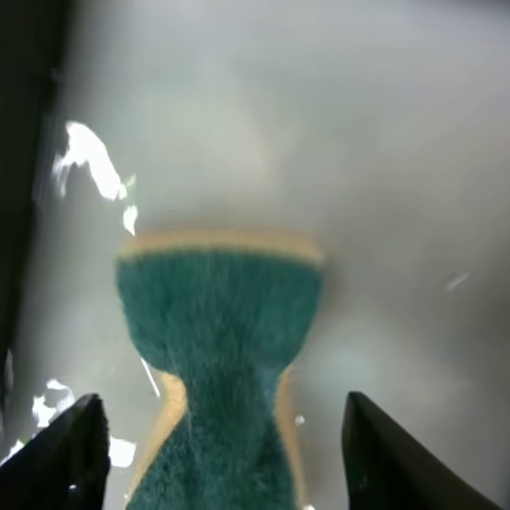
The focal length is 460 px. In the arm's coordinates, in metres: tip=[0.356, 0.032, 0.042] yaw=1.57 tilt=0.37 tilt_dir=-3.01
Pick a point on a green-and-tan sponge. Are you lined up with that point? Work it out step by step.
Green-and-tan sponge: at (217, 289)
Where the gripper would land: (228, 367)
Gap right in the picture ≈ -0.004 m
Gap up in the picture ≈ 0.020 m
Picture right, in the arm's axes = (cos(yaw), sin(yaw)) = (cos(1.57), sin(1.57)) = (0.001, 1.000)
Picture up, in the arm's axes = (-sin(yaw), cos(yaw)) = (-1.000, 0.001)
Move = gap right × picture right + gap up × picture up = -0.004 × (0.001, 1.000) + 0.020 × (-1.000, 0.001) = (-0.020, -0.004) m
New position = tip + move = (0.356, 0.032) + (-0.020, -0.004) = (0.336, 0.028) m
Distance to move = √((-0.020)² + (-0.004)²) = 0.02040 m
Lined up (within 0.02 m)? 0.02040 ≥ 0.02, so no
